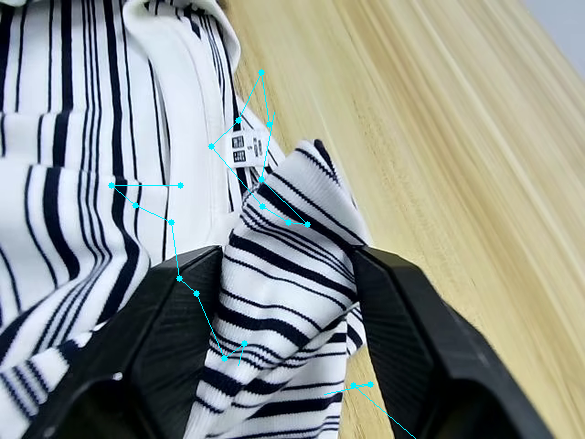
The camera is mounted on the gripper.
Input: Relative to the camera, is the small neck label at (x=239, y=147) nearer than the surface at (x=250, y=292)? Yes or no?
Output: no
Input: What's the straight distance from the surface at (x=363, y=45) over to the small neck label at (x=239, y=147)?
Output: around 7.0 inches
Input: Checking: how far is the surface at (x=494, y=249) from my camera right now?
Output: around 7.7 inches
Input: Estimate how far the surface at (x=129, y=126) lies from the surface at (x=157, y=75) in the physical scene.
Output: around 1.3 inches
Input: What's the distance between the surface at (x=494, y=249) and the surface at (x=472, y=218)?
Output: around 1.0 inches
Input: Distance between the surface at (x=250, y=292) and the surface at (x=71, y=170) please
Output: around 3.1 inches
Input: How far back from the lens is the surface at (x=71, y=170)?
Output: around 4.0 inches
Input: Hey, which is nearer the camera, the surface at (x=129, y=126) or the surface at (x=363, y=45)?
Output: the surface at (x=129, y=126)
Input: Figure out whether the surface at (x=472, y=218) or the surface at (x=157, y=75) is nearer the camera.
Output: the surface at (x=157, y=75)
